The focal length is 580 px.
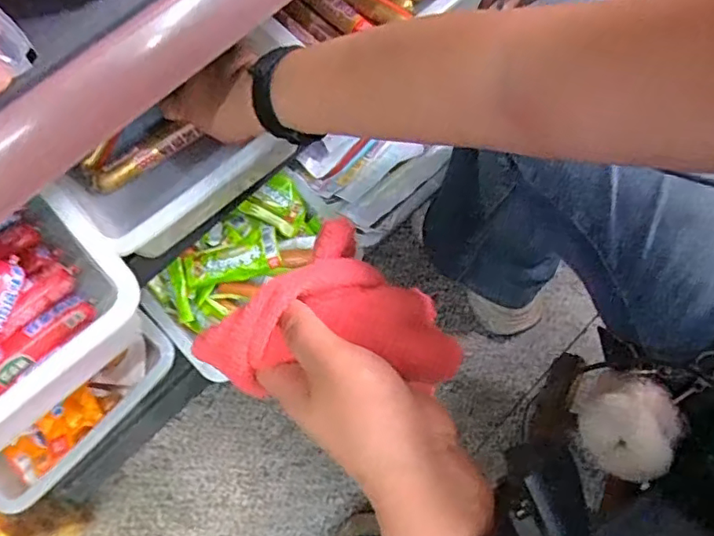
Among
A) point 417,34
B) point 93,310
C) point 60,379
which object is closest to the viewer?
point 417,34

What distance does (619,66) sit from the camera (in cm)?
27.4

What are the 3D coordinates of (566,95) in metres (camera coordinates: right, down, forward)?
(0.105, -0.086, 0.291)

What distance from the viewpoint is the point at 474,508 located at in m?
0.27

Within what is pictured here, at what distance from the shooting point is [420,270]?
0.93m

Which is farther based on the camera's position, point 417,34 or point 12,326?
point 12,326

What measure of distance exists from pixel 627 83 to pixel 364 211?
1.425ft

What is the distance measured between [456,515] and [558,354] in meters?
0.68

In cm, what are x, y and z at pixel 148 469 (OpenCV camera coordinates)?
(-29.4, 28.3, 81.8)

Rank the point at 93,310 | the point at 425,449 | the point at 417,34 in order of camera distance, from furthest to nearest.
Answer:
the point at 93,310 → the point at 417,34 → the point at 425,449

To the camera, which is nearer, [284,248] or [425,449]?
[425,449]

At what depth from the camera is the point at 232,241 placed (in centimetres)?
68.4

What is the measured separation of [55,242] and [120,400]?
0.24 m

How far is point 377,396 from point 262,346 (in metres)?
0.07

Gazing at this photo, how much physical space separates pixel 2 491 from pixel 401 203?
533mm

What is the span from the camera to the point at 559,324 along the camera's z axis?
0.90 meters

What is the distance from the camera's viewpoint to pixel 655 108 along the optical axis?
0.27m

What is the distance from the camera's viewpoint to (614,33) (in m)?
0.27

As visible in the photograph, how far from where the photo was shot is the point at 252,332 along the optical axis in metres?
0.31

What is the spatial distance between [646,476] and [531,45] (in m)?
0.38

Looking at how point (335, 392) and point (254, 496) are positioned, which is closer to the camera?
point (335, 392)

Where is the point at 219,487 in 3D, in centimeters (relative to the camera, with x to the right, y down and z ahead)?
(-19.2, 30.7, 81.4)

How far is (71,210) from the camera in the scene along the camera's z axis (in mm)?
447
